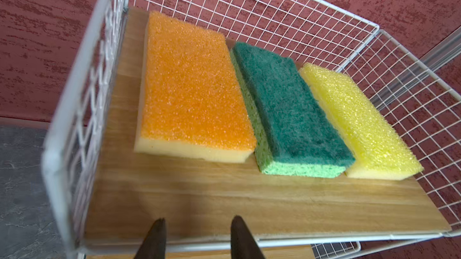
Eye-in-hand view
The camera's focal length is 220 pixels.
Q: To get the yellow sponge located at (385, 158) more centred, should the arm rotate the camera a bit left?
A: No
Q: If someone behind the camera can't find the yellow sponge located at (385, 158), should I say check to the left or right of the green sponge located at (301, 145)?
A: Right
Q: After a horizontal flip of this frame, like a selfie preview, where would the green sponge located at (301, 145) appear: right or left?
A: Left
